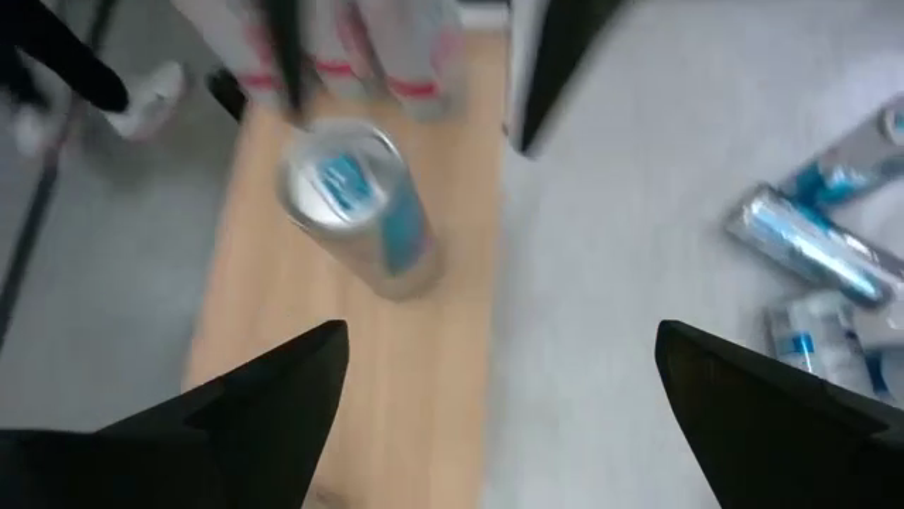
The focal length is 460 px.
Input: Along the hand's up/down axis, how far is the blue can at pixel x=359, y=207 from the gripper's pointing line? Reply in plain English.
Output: The blue can at pixel x=359, y=207 is 12 millimetres up.
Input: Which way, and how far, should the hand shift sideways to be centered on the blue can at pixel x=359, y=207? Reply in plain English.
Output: Just about 49 millimetres to the left.
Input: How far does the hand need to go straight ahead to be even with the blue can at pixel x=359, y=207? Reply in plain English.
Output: The blue can at pixel x=359, y=207 is 82 millimetres ahead.
